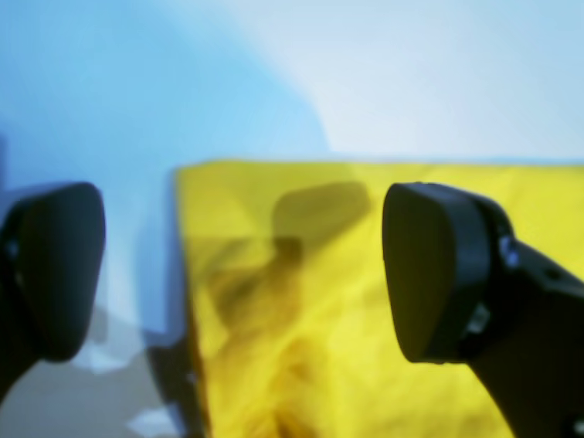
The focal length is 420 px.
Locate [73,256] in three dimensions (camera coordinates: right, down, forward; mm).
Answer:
(-45, 8, 82)

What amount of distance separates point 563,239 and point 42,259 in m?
0.16

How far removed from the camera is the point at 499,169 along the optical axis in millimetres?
143

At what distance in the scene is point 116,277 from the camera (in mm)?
116

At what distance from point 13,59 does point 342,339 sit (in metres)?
0.12

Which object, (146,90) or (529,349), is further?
(146,90)

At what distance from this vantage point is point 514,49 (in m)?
0.14

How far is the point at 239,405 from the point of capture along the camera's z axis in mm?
128

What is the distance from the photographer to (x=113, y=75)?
0.353 feet

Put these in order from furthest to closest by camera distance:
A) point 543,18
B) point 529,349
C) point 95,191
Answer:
point 543,18
point 95,191
point 529,349

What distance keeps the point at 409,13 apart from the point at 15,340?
129 mm

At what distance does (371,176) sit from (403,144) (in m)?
0.01

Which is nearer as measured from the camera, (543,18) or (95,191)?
(95,191)

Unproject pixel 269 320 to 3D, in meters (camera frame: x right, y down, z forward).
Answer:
(-0.007, 0.031, 0.128)

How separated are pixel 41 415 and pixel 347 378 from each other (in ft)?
0.31

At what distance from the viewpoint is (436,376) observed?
14.5 centimetres

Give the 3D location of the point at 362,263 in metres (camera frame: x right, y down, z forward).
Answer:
(0.022, 0.014, 0.133)

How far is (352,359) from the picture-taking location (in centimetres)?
13.7

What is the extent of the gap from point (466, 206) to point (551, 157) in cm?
9.2

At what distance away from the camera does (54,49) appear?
102 mm

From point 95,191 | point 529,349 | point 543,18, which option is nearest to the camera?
point 529,349

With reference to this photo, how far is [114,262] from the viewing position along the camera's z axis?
0.12 metres
